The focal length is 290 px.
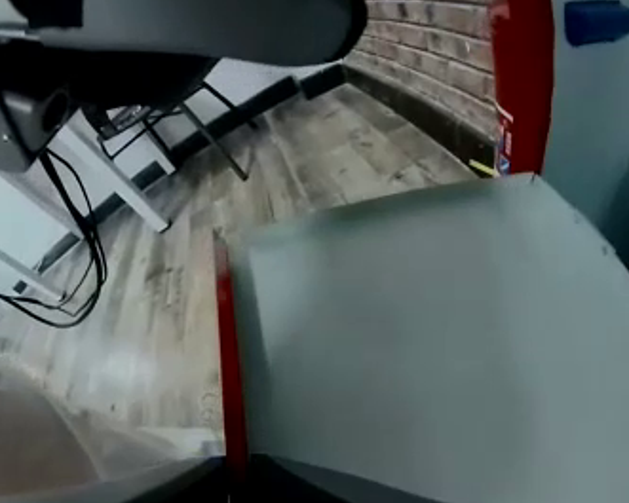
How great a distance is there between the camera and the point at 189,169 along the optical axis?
1.344 meters

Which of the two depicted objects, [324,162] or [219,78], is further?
[219,78]

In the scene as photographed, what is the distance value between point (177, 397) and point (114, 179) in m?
0.833

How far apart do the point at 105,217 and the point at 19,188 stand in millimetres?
540

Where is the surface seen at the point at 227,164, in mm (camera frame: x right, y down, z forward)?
(-352, -378, 1183)

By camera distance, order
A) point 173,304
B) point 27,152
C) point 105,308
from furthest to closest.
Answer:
point 105,308
point 173,304
point 27,152

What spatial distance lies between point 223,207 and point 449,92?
0.729m

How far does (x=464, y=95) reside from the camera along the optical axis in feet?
1.922

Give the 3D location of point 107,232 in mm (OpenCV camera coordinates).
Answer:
(-1129, -157, 1353)

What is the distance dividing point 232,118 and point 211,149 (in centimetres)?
18.4

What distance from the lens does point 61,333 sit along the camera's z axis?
933 millimetres

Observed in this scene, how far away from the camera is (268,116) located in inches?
52.85

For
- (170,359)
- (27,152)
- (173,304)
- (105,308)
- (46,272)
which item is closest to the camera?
(27,152)

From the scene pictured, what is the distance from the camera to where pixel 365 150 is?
33.97 inches

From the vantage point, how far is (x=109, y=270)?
1.062 metres

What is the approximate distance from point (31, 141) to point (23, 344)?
190.4cm

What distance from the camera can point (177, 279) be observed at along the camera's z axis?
81.0 centimetres

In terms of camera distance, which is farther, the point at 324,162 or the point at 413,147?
the point at 324,162

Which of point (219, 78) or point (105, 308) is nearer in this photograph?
point (105, 308)

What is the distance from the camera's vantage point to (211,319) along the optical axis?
0.652 metres

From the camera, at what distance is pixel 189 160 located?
142.2 cm

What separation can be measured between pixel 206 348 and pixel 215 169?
2.799ft

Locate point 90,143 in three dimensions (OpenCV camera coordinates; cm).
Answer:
(-76.6, -43.7, 83.6)
